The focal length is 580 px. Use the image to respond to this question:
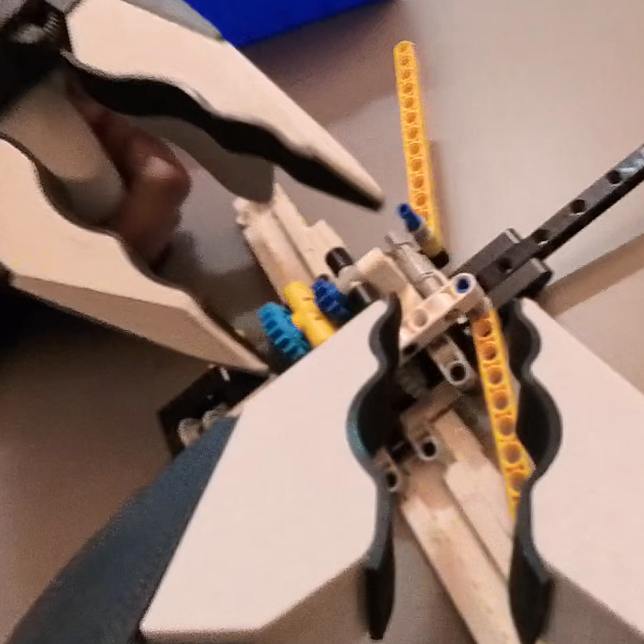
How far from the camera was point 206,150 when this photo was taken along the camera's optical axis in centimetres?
20.5

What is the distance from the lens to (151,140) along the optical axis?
241mm

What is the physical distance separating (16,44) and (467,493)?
0.597 ft

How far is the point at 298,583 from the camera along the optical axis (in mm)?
69

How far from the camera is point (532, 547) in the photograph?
0.07 metres

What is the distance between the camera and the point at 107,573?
7.6 cm

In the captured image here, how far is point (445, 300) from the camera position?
0.559 ft

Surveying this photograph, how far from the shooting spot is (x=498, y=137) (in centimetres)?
24.9

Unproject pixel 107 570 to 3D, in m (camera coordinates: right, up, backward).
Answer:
(-0.024, -0.030, -0.076)

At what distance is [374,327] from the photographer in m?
0.12

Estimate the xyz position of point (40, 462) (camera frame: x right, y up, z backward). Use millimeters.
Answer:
(-107, -59, -265)

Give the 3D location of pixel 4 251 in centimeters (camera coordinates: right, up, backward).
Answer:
(-7.4, 1.6, -16.9)

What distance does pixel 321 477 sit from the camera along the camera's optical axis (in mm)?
83
